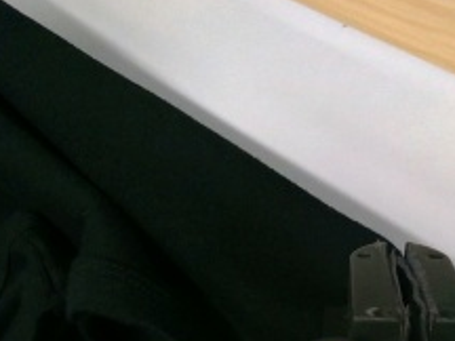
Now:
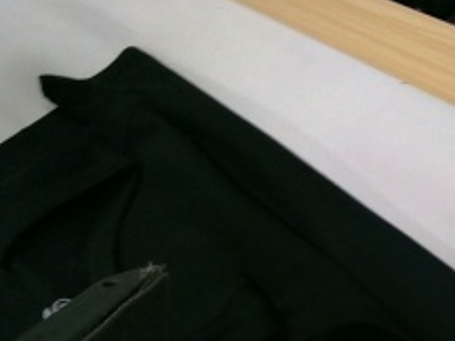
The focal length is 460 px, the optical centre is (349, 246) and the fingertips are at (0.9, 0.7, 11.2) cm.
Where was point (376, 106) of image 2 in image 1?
[316, 48]
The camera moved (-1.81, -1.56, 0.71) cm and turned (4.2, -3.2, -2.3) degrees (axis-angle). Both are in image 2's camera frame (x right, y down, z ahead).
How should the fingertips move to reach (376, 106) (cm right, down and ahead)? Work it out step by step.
Match in image 1: (316, 48)
Lens distortion: small
Corrected for the turn = (316, 48) rotated by (-4.2, 3.2, 2.3) degrees = (349, 87)
Disparity in x = 349 - 376 = -27 px
Pixels from centre = 349 - 349 = 0 px
Depth = (focal length * move right - pixels from centre * move ahead) / disparity = (460 * (-1.81) - 0 * 0.71) / (-27) = (-832.6 - 0) / (-27) = -832.6 / (-27) = 30.8 cm
Right of the camera = (x - centre x) * depth / focal length = (376 - 349) * 30.8 / 460 = 1.8 cm
Down from the camera = (y - centre y) * depth / focal length = (106 - 246) * 30.8 / 460 = -9.4 cm
Offset = (right, down, depth) - fingertips = (1.8, -9.4, 30.8) - (0.9, 0.7, 11.2) = (0.9, -10.1, 19.6) cm
Would the fingertips close on that exact spot? no
